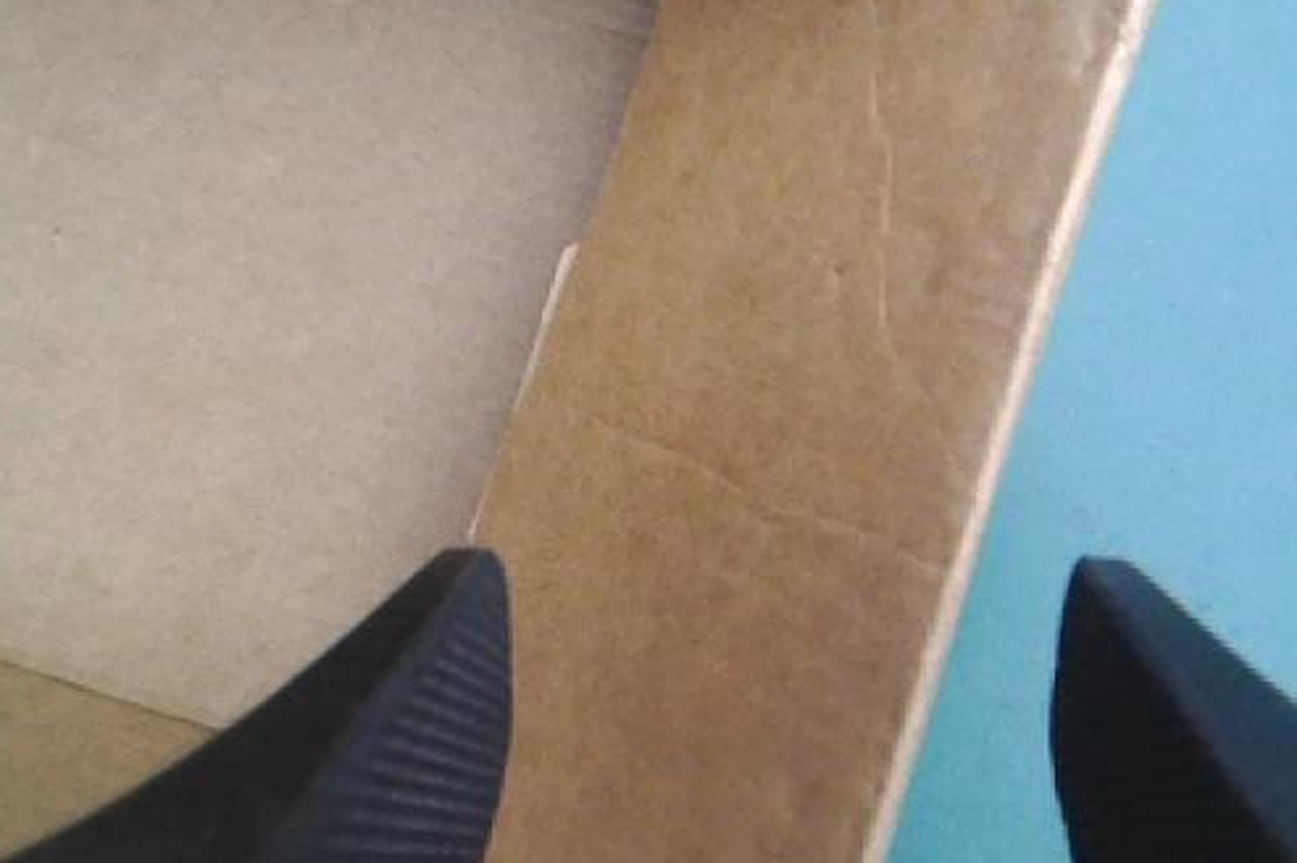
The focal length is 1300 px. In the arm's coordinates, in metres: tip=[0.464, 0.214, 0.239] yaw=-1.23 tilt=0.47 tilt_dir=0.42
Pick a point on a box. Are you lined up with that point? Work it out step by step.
Box: pixel (311, 22)
Where the gripper would land: (796, 532)
Error right in the picture ≈ -0.106 m
Error up in the picture ≈ 0.105 m
Picture right, in the arm's axes = (cos(yaw), sin(yaw)) = (cos(-1.23), sin(-1.23)) = (0.334, -0.942)
Picture up, in the arm's axes = (-sin(yaw), cos(yaw)) = (0.942, 0.334)
Move = error right * picture right + error up * picture up = -0.106 * (0.334, -0.942) + 0.105 * (0.942, 0.334) = (0.064, 0.135) m
Target = tip + move = (0.464, 0.214) + (0.064, 0.135) = (0.528, 0.349) m
Length of the move = sqrt(0.064^2 + 0.135^2) = 0.149 m
Lined up (within 0.02 m)? 0.149 >= 0.02, so no
